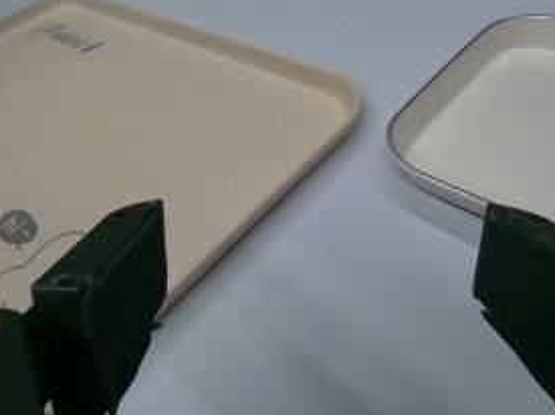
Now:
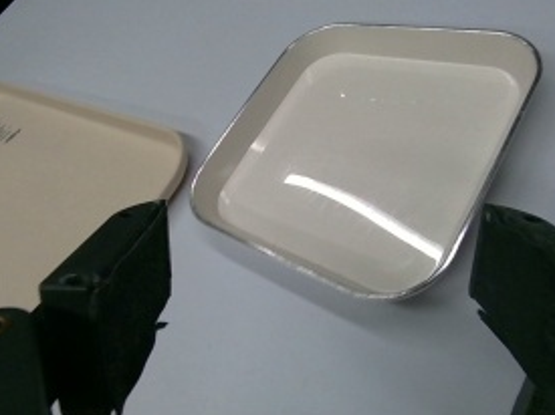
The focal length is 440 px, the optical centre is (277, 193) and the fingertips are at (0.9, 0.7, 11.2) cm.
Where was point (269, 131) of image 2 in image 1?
[461, 103]
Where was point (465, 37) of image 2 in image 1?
out of view
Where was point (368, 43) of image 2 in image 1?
out of view
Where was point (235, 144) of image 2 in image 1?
[426, 105]
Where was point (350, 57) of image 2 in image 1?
[548, 54]
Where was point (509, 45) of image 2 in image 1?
out of view
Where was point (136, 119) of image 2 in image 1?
[284, 58]
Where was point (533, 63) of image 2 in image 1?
out of view
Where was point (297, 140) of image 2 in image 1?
[492, 118]
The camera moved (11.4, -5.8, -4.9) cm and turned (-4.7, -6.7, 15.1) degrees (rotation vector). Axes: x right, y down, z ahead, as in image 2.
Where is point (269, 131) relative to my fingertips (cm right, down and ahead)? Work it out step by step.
Same point in image 1: (461, 103)
Lens distortion: small
Corrected for the turn = (461, 103) rotated by (4.7, 6.7, -15.1) degrees = (492, 3)
Disparity in x = 492 − 269 = 223 px
Pixels from centre = 492 − 277 = 215 px
Depth = (focal length × move right − pixels from centre × move ahead) / disparity = (440 × 11.4 − 215 × (-4.9)) / 223 = (5016 − (-1053.5)) / 223 = 6069.5 / 223 = 27.2 cm
Right of the camera = (x − centre x) × depth / focal length = (269 − 277) × 27.2 / 440 = -0.5 cm
Down from the camera = (y − centre y) × depth / focal length = (131 − 193) × 27.2 / 440 = -3.8 cm
Offset = (right, down, depth) − fingertips = (-0.5, -3.8, 27.2) − (0.9, 0.7, 11.2) = (-1.4, -4.5, 16.0) cm
Would closing now pinch that exact spot? no
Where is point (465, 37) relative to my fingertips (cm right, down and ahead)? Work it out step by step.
Same point in image 1: out of view, so can't triangulate
Estimated depth ≈ 22.7 cm
Right of the camera = (x − centre x) × depth / focal length = (465 − 277) × 22.7 / 440 = 9.7 cm
Down from the camera = (y − centre y) × depth / focal length = (37 − 193) × 22.7 / 440 = -8.0 cm
Offset = (right, down, depth) − fingertips = (9.7, -8.0, 22.7) − (0.9, 0.7, 11.2) = (8.8, -8.7, 11.5) cm
Would closing now pinch that exact spot? no
